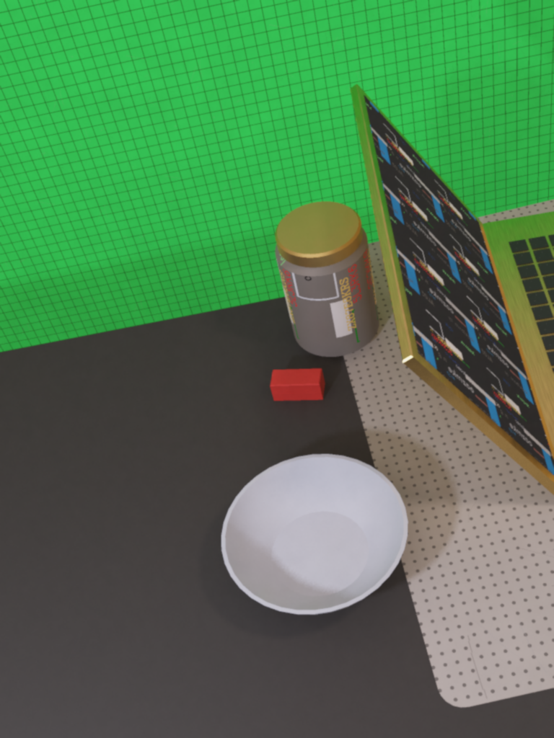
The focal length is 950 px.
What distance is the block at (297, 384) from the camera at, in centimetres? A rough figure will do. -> 84 centimeters
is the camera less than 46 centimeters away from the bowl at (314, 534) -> no
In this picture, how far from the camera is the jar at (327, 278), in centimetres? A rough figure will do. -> 80 centimeters
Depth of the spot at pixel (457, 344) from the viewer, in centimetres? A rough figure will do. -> 69 centimeters
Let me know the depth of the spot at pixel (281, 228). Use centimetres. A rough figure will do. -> 82 centimeters
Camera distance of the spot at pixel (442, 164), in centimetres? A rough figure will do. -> 129 centimeters
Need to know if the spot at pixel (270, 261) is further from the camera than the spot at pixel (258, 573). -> yes
